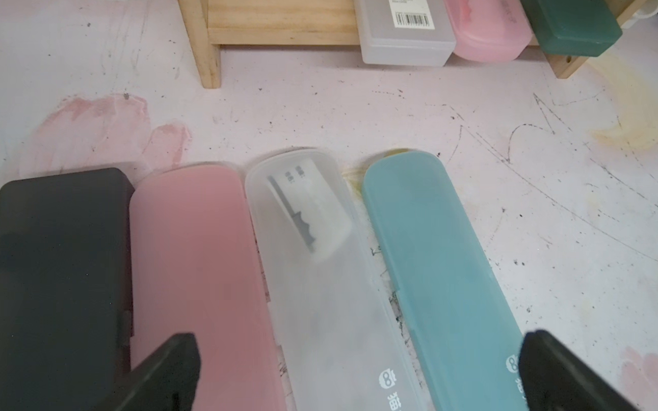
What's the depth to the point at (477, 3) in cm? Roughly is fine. Its depth is about 27 centimeters.
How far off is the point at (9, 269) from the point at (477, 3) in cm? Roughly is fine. Straight line: 37 centimeters.
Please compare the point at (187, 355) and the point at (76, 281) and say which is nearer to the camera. The closer one is the point at (187, 355).
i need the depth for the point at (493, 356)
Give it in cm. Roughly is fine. Estimated at 25 centimeters.
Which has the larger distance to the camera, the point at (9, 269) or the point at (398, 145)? Probably the point at (398, 145).
